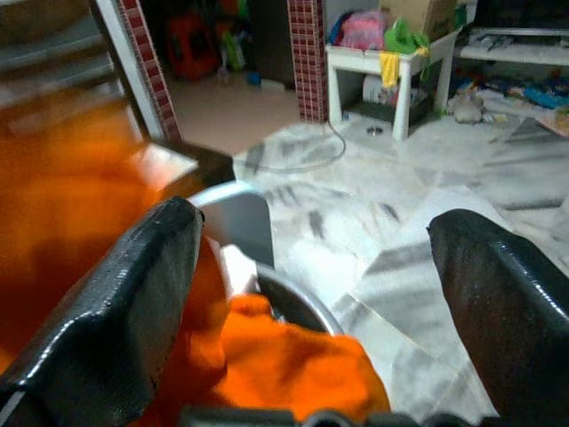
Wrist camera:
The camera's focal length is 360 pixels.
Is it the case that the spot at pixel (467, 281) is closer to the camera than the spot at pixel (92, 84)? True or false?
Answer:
True
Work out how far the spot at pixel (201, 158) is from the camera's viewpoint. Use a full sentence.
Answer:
The spot at pixel (201, 158) is at a depth of 95.7 cm.
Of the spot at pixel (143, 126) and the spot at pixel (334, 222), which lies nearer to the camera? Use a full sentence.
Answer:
Of the spot at pixel (143, 126) and the spot at pixel (334, 222), the lower depth value goes to the spot at pixel (143, 126).
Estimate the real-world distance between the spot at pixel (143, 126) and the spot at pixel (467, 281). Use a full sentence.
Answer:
A straight line from the spot at pixel (143, 126) to the spot at pixel (467, 281) would be 119.2 cm long.
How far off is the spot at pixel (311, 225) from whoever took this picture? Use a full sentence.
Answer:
Along the camera's viewing axis, the spot at pixel (311, 225) is 132.8 cm out.
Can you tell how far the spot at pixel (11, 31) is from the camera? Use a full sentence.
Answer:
Along the camera's viewing axis, the spot at pixel (11, 31) is 89.0 cm out.
